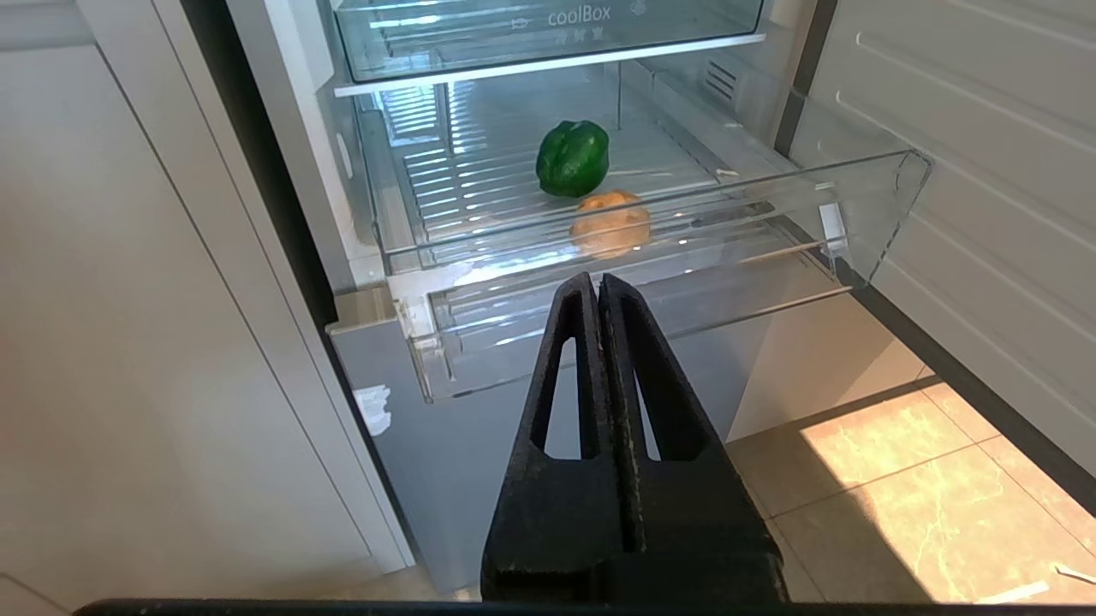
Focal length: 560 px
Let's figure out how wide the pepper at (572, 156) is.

0.080 m

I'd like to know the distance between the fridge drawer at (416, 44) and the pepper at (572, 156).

0.192 m

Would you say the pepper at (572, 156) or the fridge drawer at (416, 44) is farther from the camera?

The pepper

